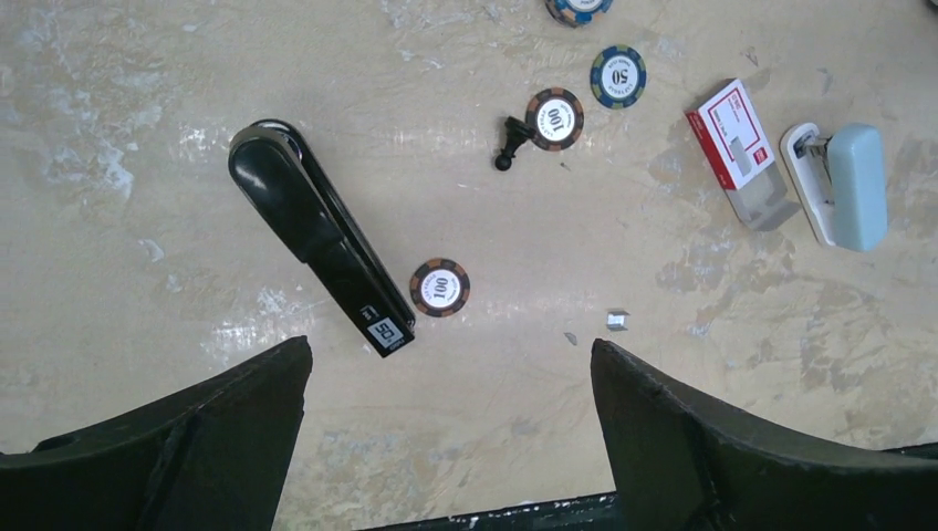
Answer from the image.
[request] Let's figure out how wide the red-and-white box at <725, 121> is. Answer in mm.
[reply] 42 mm
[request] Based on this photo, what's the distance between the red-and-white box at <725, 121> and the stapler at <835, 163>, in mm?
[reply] 80 mm
